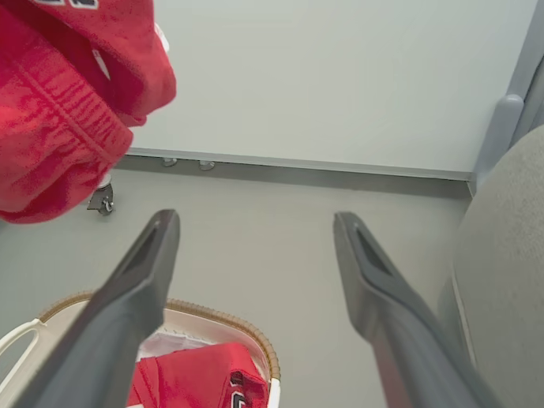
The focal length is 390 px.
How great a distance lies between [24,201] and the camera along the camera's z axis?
0.504ft

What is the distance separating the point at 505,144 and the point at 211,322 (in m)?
0.579

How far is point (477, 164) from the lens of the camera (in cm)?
73.3

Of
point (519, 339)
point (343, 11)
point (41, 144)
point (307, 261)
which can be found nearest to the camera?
point (41, 144)

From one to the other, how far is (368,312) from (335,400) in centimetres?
49.3

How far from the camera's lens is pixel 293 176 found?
0.881 meters

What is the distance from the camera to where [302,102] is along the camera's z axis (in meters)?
0.715

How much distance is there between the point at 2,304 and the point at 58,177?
63.5 cm

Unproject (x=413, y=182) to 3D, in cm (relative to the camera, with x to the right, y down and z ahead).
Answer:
(29.8, -4.6, 84.8)

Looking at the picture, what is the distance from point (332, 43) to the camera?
0.638m

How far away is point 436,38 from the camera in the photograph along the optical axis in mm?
609

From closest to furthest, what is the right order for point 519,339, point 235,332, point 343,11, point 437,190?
point 519,339, point 235,332, point 343,11, point 437,190

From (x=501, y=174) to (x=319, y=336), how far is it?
0.326 m

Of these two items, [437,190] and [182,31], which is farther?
[437,190]

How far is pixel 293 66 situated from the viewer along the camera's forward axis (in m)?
0.673

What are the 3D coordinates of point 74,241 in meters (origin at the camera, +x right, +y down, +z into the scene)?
(-0.391, 0.076, 0.744)

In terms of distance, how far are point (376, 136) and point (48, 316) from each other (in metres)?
0.601

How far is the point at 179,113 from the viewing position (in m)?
0.774

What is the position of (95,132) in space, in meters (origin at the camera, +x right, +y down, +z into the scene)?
(-0.076, -0.031, 0.161)

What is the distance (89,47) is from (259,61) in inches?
21.88

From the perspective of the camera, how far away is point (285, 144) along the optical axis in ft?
2.554

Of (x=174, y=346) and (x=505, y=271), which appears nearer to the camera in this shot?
(x=505, y=271)

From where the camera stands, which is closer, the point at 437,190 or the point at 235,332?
the point at 235,332
